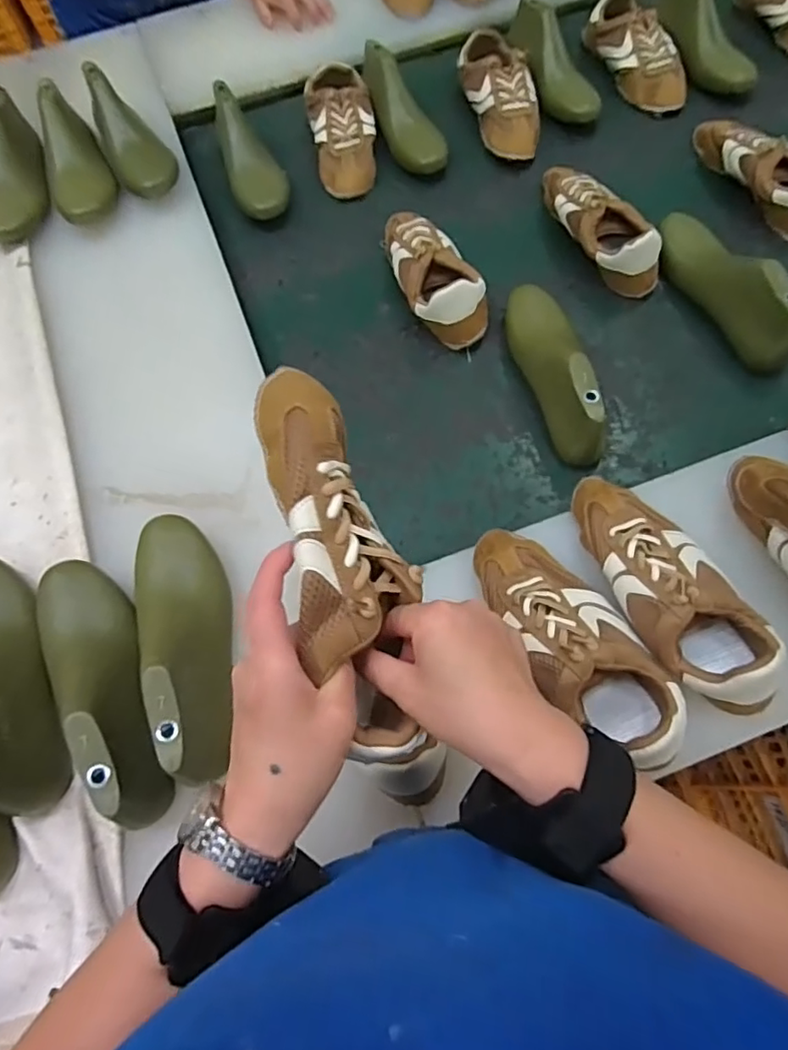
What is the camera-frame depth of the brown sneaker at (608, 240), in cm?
75.4
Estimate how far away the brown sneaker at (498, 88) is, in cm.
87.8
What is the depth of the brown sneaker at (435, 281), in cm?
73.7
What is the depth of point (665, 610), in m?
0.473
